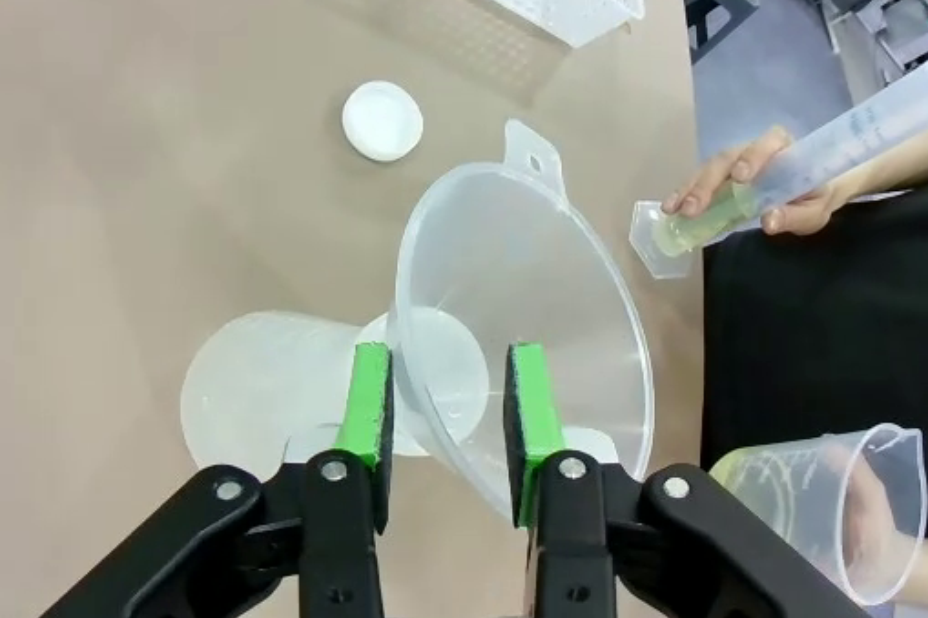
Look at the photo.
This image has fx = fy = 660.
Input: i wonder if the small white round stopper at (381, 121) is wider than 2 centimeters
1: Yes 2: No
Output: 1
Input: I need the actual distance from the measuring cylinder at (697, 226) to the conical flask at (268, 383), not the on-screen one.
1: 55.8 centimeters 2: 33.2 centimeters
Output: 2
Input: Can you tell me whether the small white round stopper at (381, 121) or the conical flask at (268, 383) is closer to the camera?
1: the conical flask 2: the small white round stopper
Output: 1
Input: Depth to the measuring cylinder at (697, 226), please.
1: 47.8 centimeters 2: 74.6 centimeters
Output: 1
